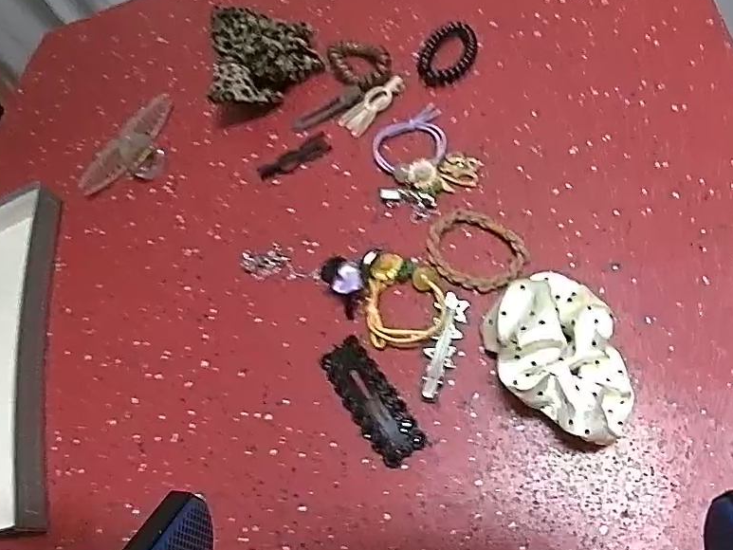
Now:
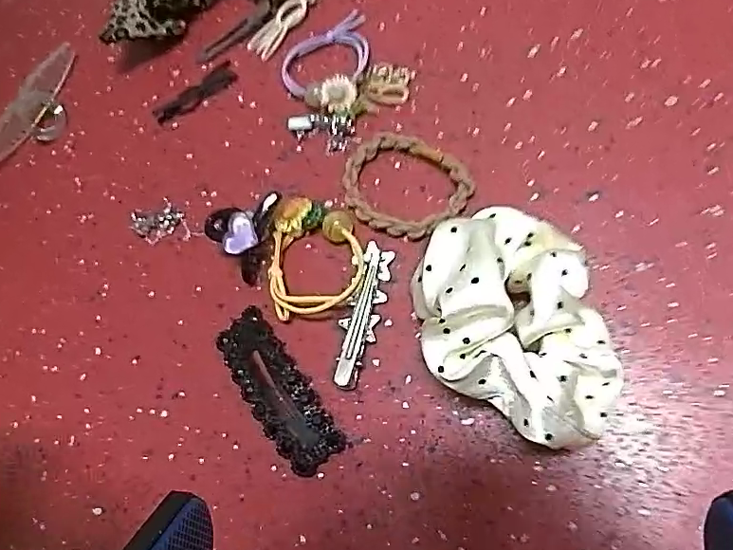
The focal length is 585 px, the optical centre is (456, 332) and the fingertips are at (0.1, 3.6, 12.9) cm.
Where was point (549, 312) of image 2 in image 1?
[586, 348]
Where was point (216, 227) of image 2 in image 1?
[328, 271]
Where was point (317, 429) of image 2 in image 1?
[405, 430]
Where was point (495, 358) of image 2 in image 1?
[552, 376]
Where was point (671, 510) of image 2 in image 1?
[668, 497]
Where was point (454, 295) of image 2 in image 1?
[527, 331]
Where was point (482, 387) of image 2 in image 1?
[539, 398]
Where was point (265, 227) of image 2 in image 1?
[366, 275]
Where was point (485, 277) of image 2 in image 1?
[549, 320]
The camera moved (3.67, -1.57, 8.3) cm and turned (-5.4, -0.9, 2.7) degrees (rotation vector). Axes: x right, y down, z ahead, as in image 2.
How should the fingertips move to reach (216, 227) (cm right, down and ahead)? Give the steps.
Same point in image 1: (328, 271)
Lens distortion: too large to triangulate
Estimated depth ≈ 24.8 cm
Right of the camera ≈ -10.9 cm
Down from the camera ≈ -4.8 cm
From the fingertips = (right, down, depth) - fingertips = (-10.9, -4.8, 24.8) - (0.1, 3.6, 12.9) = (-11.0, -8.4, 11.9) cm
Would the fingertips close on that exact spot? no
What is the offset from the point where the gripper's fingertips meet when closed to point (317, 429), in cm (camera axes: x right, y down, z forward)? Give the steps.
Same point in image 1: (405, 430)
Lens distortion: small
Without the rotation = (405, 430) rotated by (5.4, 0.9, -2.7) degrees = (418, 376)
Disparity in x = 418 - 317 = 101 px
Pixels from centre = 418 - 456 = -38 px
Depth = (focal length × move right - pixels from centre × move ahead) / disparity = (585 × 3.67 - (-38) × 8.3) / 101 = (2146.95 - (-315.4)) / 101 = 2462.35 / 101 = 24.4 cm
Right of the camera ≈ -6.0 cm
Down from the camera ≈ 4.1 cm
From the fingertips = (right, down, depth) - fingertips = (-6.0, 4.1, 24.4) - (0.1, 3.6, 12.9) = (-6.1, 0.5, 11.5) cm
Would the fingertips close on that exact spot? no
